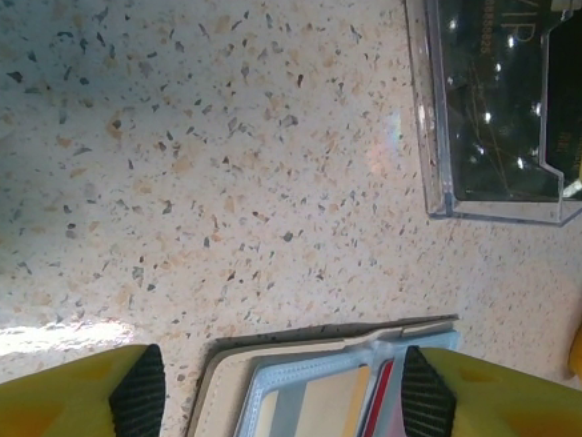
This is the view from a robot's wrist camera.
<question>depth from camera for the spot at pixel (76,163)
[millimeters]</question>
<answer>The camera is 111 millimeters from the spot at pixel (76,163).</answer>
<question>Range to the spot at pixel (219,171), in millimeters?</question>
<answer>It's 138 millimeters away.</answer>
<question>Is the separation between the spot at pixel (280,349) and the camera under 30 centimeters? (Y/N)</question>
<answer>Y.</answer>
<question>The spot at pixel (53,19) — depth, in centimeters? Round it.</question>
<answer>Maybe 10 centimeters.</answer>
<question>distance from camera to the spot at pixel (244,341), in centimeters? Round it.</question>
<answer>I'd estimate 17 centimeters.</answer>
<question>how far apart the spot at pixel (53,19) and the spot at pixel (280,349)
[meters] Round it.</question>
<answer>That's roughly 0.12 meters.</answer>
